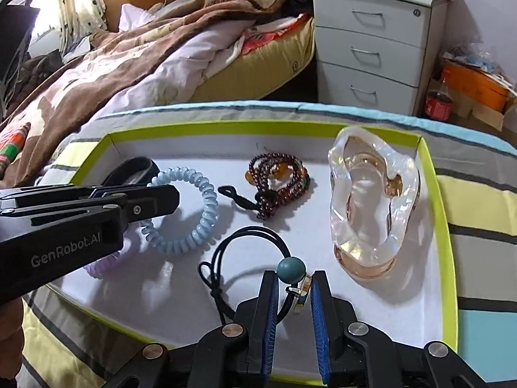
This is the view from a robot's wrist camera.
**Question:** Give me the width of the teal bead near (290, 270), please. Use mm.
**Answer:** 12 mm

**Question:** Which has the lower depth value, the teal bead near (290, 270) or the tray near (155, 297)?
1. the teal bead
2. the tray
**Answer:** 1

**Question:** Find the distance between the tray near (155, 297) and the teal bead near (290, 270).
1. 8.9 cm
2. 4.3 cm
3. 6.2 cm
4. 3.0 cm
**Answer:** 1

